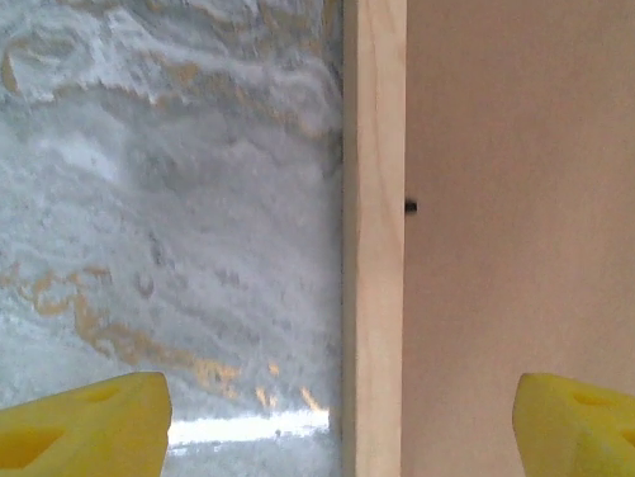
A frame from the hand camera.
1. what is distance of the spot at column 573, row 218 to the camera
Depth: 18.1 cm.
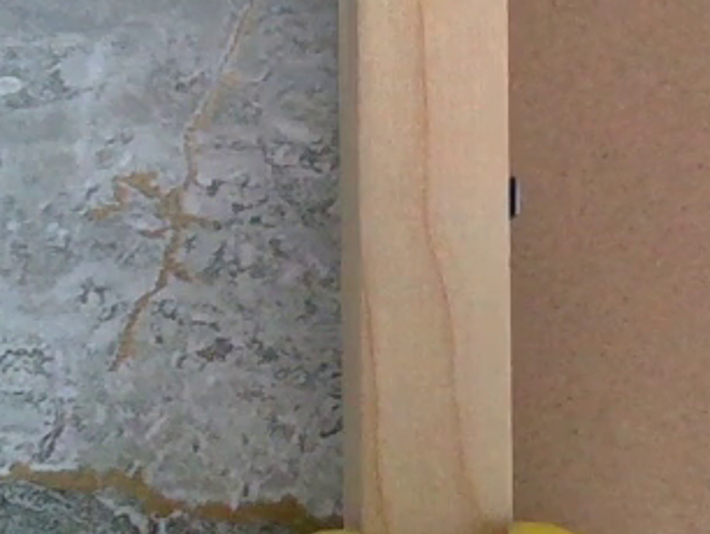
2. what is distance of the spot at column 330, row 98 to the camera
Depth: 10.1 cm.
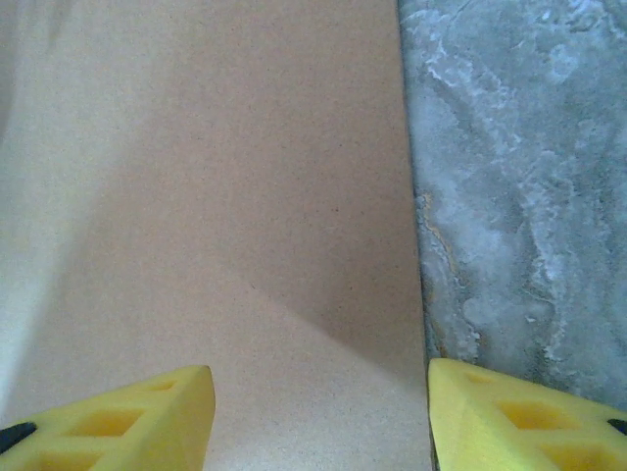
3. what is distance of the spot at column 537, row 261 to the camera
Depth: 8.2 cm.
